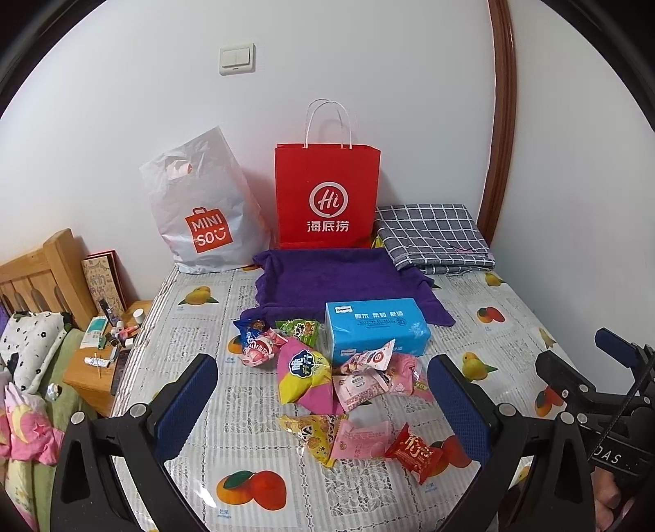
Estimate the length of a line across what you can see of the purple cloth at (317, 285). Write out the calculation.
True size ≈ 35.6 cm
Endpoints: (256, 285), (431, 287)
Size in pixels = sqrt((431 - 256)^2 + (287 - 285)^2) = 175 px
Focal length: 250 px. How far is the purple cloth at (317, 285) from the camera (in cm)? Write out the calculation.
Distance from the camera = focal length * true size / size in pixels = 250 * 35.6 / 175 = 50.9 cm
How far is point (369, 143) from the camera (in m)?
0.589
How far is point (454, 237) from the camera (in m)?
0.648
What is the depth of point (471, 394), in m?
0.073
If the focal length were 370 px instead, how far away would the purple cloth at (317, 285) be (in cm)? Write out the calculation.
Distance from the camera = focal length * true size / size in pixels = 370 * 35.6 / 175 = 75.3 cm
